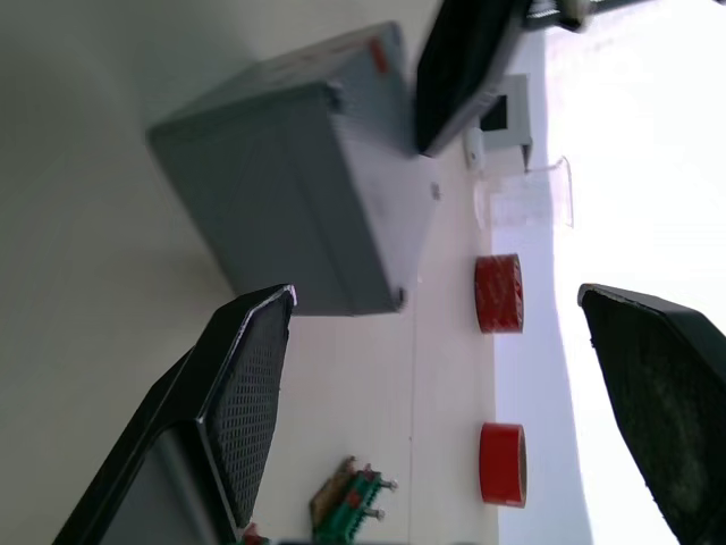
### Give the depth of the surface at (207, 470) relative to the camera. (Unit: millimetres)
The depth is 60 mm.

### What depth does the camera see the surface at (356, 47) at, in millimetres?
The camera is 130 mm from the surface at (356, 47).

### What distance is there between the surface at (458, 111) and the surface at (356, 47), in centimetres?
Estimated: 4.3 cm.

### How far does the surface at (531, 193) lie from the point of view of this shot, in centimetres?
That's 55.4 cm.

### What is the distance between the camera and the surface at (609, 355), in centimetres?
It's about 8.7 cm away.

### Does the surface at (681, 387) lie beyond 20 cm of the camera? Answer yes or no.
No

